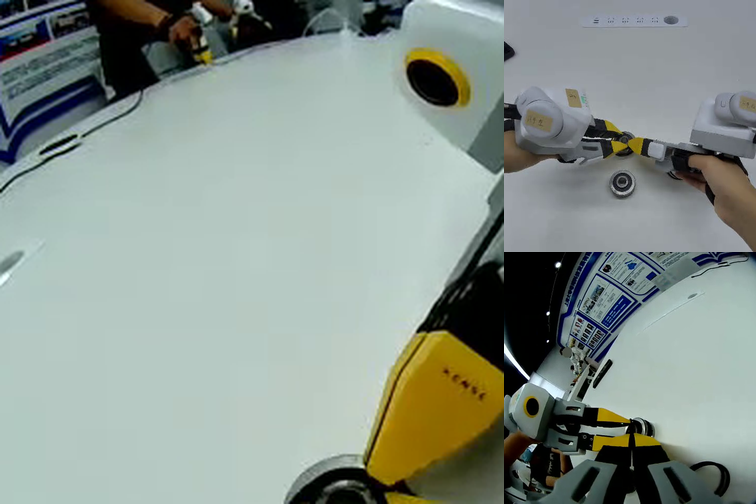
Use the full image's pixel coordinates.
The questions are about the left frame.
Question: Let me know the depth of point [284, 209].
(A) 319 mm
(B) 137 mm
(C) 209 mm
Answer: A

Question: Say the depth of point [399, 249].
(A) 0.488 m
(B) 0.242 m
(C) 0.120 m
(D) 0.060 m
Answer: B

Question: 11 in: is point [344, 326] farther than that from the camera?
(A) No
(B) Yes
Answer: A

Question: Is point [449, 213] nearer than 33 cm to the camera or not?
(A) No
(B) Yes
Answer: B

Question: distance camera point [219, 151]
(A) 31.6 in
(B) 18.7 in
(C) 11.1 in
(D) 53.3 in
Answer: B

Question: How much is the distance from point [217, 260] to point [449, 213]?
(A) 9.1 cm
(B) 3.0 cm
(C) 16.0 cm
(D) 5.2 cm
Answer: C

